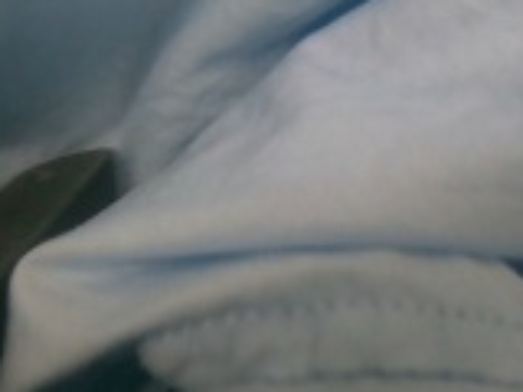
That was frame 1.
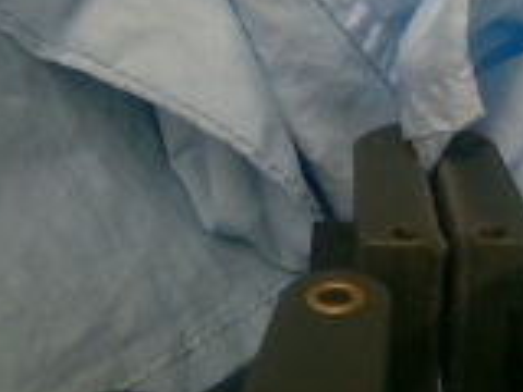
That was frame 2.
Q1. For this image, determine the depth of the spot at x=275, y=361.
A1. approx. 62 mm

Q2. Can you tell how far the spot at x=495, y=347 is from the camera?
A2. approx. 73 mm

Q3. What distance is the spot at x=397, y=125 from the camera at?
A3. approx. 105 mm

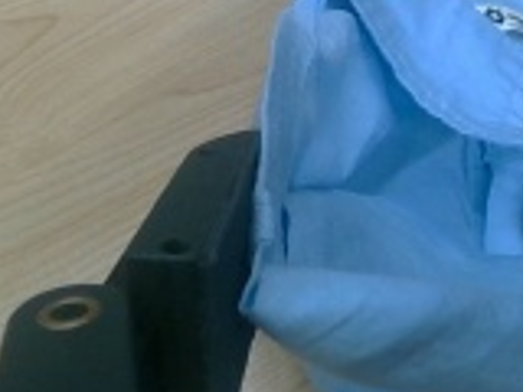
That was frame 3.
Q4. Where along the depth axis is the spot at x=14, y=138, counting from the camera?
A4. approx. 221 mm

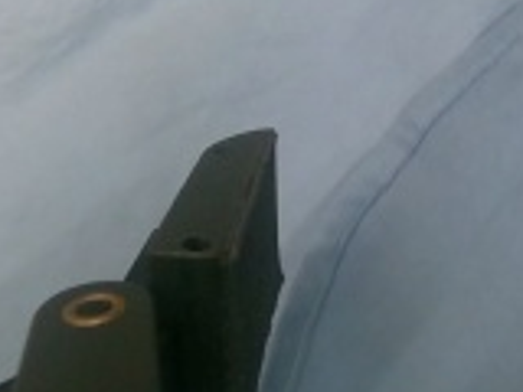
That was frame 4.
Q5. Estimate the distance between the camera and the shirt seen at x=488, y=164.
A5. approx. 153 mm

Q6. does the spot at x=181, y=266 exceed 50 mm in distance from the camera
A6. yes

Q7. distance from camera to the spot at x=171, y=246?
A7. approx. 75 mm

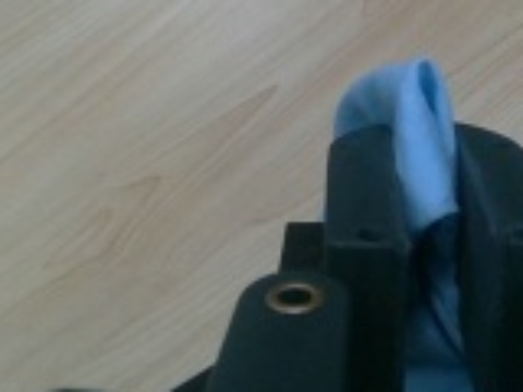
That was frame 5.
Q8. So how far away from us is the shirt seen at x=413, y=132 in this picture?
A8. approx. 107 mm

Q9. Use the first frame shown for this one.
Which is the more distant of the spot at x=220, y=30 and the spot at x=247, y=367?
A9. the spot at x=220, y=30

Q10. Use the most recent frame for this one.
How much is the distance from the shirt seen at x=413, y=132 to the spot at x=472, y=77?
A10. approx. 245 mm

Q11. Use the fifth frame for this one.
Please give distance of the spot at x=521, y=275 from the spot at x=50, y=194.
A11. approx. 287 mm

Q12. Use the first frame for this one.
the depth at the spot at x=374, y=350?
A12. approx. 64 mm

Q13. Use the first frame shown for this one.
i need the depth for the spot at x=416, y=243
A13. approx. 69 mm

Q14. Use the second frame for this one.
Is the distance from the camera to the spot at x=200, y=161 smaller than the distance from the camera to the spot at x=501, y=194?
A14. no

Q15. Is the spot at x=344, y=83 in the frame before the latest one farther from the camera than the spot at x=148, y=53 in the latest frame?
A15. no

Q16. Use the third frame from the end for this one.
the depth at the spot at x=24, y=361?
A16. approx. 64 mm

